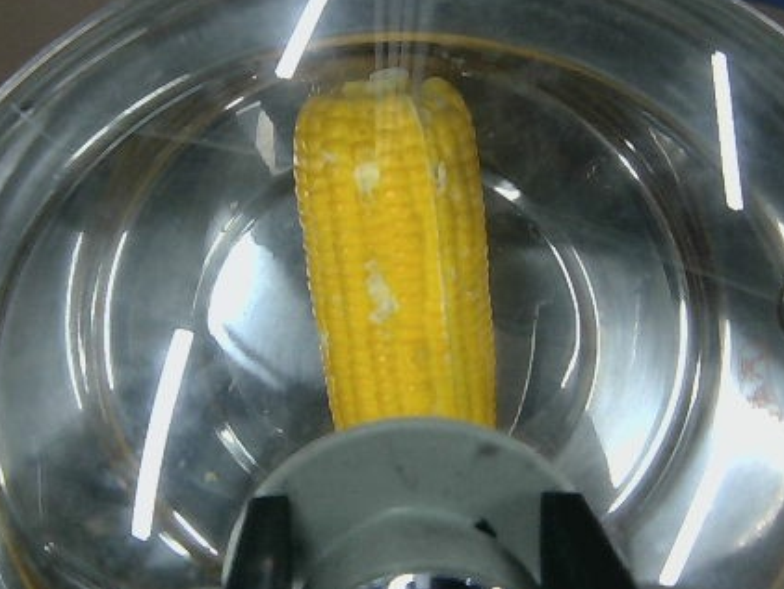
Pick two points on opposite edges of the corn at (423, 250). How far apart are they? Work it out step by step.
Physical size ~ 5.0 cm
Edges: (307, 263), (488, 243)
Size in pixels = sqrt((488 - 307)**2 + (263 - 243)**2) = 182 px
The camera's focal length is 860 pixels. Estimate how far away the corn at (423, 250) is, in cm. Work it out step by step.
Depth = focal length * physical size / size in pixels = 860 * 5.0 / 182 = 23.6 cm
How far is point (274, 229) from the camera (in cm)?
28.4
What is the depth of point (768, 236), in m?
0.192
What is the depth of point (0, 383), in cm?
21.4
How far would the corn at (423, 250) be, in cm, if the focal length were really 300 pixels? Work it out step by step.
Depth = focal length * physical size / size in pixels = 300 * 5.0 / 182 = 8.2 cm
